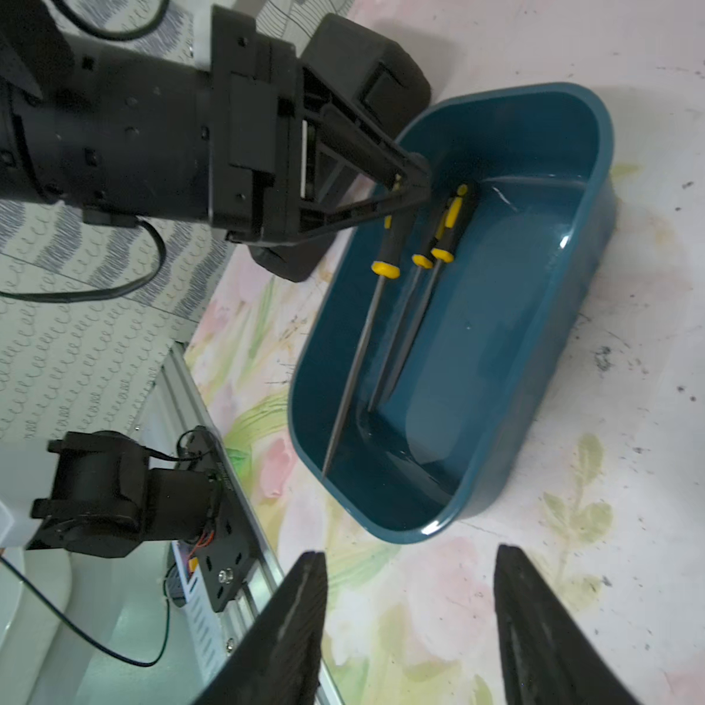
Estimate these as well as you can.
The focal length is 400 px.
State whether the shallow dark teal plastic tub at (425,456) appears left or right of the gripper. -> right
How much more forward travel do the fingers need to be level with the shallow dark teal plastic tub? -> about 6.0 inches
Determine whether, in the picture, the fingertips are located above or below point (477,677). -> above
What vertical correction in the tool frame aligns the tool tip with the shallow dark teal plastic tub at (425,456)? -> 3.9 inches down
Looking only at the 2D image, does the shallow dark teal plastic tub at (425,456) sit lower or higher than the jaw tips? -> higher
